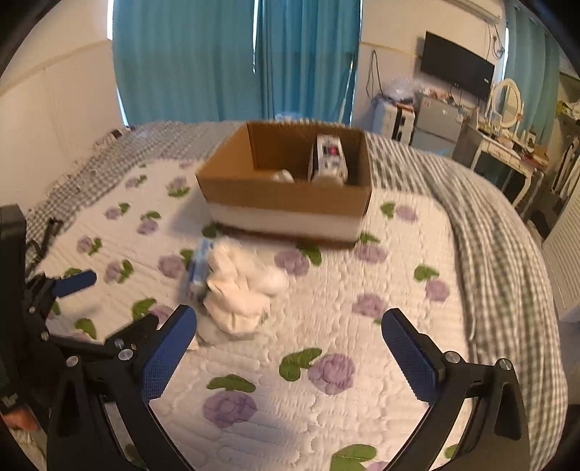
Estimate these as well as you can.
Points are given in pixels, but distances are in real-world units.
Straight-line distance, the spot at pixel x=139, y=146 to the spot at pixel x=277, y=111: one hundred eighty-three centimetres.
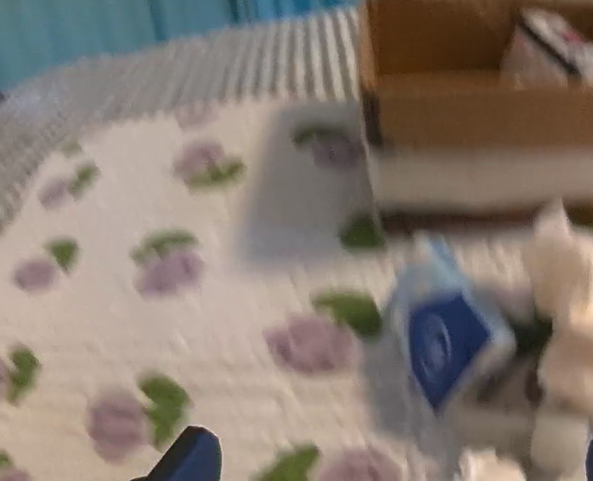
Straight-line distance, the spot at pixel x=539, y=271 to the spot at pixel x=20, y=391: thirty-two centimetres.
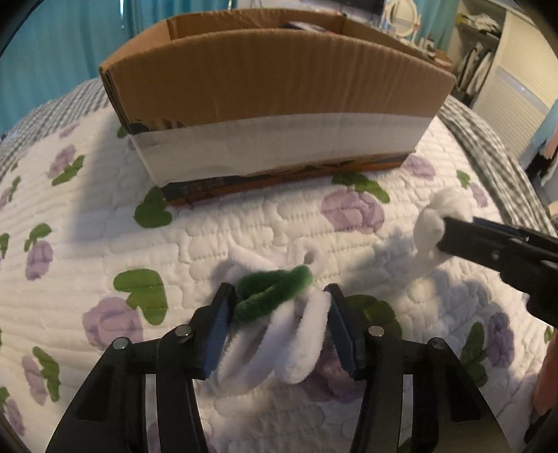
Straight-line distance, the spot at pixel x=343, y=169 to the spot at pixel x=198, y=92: twelve centimetres.
